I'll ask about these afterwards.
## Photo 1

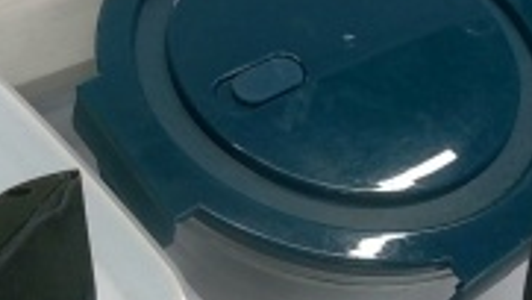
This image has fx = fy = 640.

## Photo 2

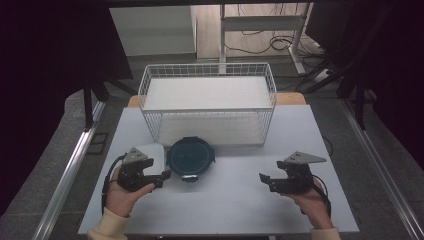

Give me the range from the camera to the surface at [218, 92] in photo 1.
0.176 m.
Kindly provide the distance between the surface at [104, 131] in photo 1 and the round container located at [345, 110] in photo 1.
0.065 m.
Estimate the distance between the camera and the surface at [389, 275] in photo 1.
0.153 m.
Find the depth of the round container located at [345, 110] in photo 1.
0.177 m.
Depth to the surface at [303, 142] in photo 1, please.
0.168 m.
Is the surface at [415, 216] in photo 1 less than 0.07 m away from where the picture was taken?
Nope.
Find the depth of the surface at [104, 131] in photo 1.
0.167 m.
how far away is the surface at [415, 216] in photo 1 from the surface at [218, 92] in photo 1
0.062 m.
